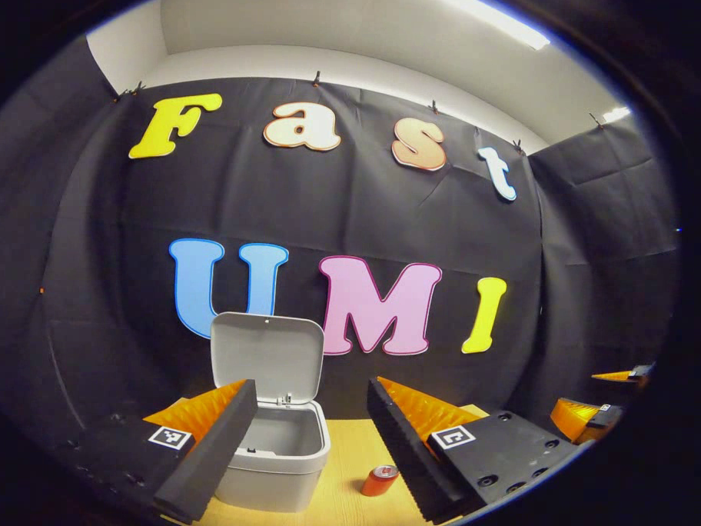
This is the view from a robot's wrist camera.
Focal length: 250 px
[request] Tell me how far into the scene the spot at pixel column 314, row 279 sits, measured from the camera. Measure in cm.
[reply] 64.3
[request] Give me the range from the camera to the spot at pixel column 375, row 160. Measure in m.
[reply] 0.689
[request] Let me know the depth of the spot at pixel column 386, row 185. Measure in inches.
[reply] 27.2
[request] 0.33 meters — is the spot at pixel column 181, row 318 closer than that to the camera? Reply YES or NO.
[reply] NO
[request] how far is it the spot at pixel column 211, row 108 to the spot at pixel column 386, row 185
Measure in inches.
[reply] 25.6
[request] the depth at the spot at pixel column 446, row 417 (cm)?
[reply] 8.5
